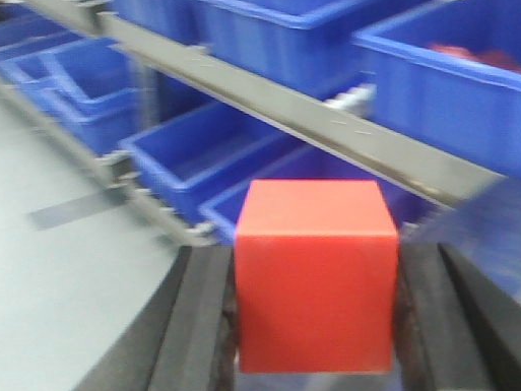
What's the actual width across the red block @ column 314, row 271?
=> 0.035 metres
